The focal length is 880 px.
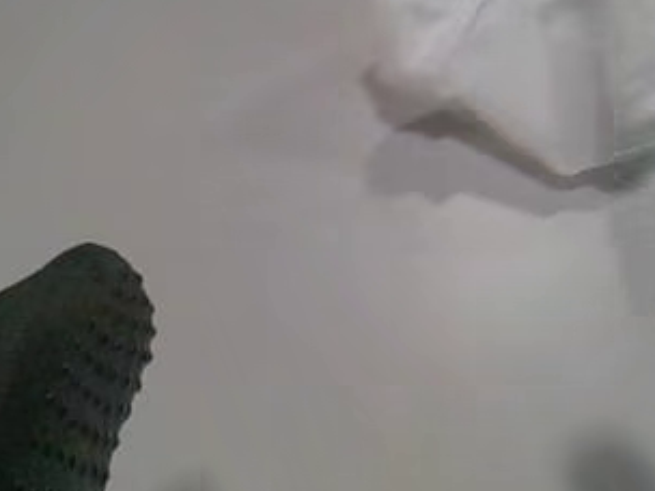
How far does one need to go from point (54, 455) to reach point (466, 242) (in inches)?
5.00

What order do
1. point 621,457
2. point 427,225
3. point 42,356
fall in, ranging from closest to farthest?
point 42,356 → point 621,457 → point 427,225

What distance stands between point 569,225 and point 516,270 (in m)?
0.017

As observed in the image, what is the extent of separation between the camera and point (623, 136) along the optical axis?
20.3 cm

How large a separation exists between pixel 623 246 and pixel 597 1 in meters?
0.068

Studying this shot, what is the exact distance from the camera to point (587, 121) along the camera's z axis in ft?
0.667

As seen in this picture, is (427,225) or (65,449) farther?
(427,225)

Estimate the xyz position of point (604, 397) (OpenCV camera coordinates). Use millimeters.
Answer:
(49, 27, 156)

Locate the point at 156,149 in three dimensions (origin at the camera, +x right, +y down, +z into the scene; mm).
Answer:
(-44, -25, 229)

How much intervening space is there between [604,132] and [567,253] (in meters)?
0.038

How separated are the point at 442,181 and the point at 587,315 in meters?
0.050

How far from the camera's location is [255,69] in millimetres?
249

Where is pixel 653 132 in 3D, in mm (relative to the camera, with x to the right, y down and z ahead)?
(77, -27, 203)

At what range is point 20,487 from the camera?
0.226 ft

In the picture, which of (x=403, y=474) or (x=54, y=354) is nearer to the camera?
(x=54, y=354)

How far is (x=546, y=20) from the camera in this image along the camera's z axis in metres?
0.210

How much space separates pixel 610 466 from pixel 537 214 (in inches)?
2.47

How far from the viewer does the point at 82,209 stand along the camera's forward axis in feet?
0.709

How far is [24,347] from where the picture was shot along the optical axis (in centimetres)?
7.5

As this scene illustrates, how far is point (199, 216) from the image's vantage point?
208mm

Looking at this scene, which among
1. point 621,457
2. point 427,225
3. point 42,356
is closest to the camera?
point 42,356

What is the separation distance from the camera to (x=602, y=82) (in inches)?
8.18

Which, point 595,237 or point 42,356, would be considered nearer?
point 42,356
